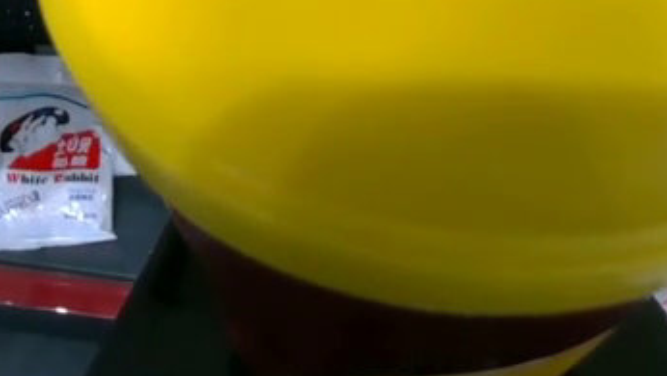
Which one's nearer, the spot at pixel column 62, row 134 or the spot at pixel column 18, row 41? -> The spot at pixel column 62, row 134.
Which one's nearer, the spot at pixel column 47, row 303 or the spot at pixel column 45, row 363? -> The spot at pixel column 47, row 303.
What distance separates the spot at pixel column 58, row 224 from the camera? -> Around 61.7 cm.
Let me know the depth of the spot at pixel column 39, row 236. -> Around 61.2 cm.
